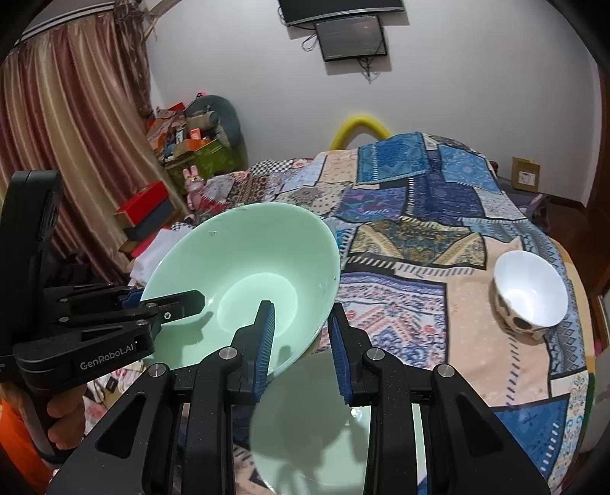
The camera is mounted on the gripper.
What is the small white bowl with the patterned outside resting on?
It is resting on the patchwork cloth.
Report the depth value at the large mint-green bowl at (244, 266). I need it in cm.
18.7 centimeters.
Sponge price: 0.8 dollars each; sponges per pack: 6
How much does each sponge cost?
0.8 dollars
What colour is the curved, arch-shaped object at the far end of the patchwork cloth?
Yellow
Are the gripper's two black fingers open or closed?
The gripper is open, with a gap between its fingers.
